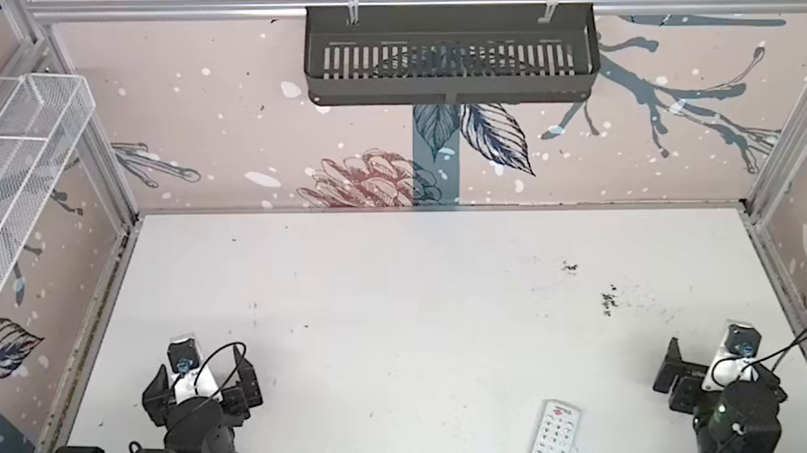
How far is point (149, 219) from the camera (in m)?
1.261
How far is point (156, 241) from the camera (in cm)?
123.3
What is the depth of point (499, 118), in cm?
116.6
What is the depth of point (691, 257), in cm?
117.7
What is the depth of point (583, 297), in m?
1.116
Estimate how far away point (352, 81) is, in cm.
96.2
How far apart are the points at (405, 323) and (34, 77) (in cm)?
65.6
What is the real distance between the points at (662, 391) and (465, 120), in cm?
56.2
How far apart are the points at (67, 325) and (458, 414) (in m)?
0.689
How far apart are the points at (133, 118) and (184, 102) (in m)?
0.100
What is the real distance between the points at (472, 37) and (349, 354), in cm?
52.4
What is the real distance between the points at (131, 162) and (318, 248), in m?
0.381
